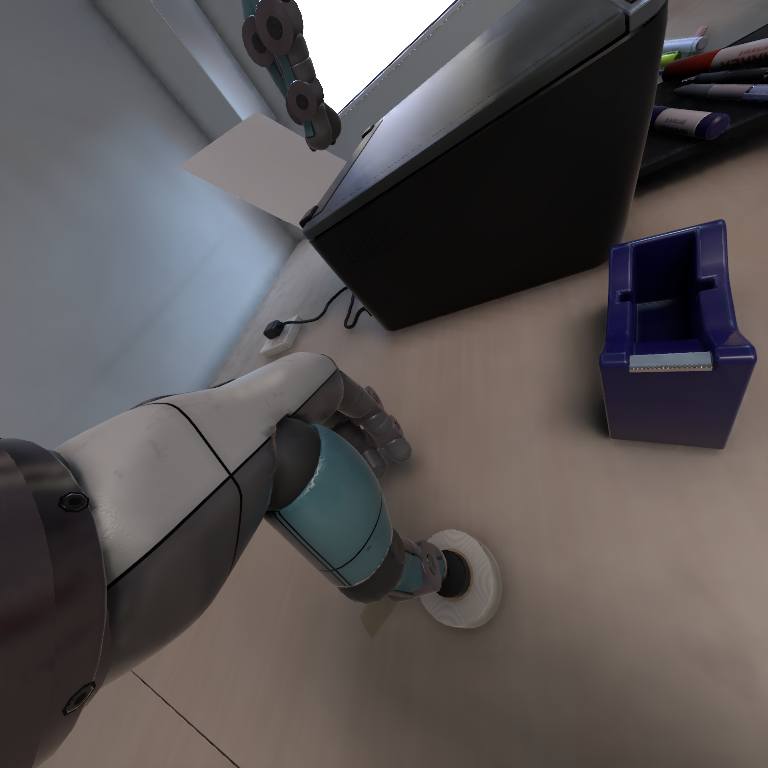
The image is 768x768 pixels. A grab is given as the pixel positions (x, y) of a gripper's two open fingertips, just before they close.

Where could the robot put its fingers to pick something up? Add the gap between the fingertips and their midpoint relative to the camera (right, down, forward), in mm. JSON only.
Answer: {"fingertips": [[587, 339], [760, 325]], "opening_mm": 73, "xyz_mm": [166, -30, 176]}

